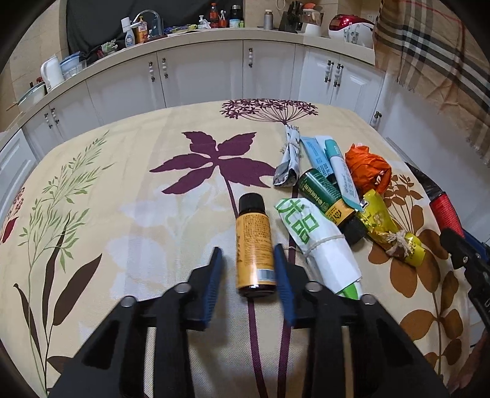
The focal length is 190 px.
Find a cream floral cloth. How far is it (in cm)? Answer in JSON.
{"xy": [131, 203], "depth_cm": 15.4}
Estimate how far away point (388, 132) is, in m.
0.481
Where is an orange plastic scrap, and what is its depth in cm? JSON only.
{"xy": [366, 166], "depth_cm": 14.3}
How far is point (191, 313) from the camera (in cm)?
6.7
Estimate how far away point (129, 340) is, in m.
0.045
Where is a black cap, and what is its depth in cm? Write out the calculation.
Pixel: (250, 202)
Edges: (238, 204), (263, 203)
Apparent size = √((263 - 238)² + (204 - 203)²) = 25 px
Actual size ≈ 1.8 cm
Depth = focal length · actual size / apparent size = 190 · 1.8 / 25 = 13.7 cm
